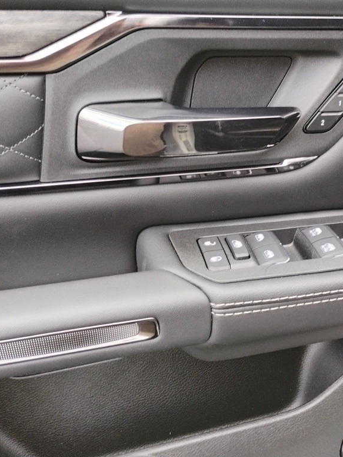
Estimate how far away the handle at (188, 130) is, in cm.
35.8
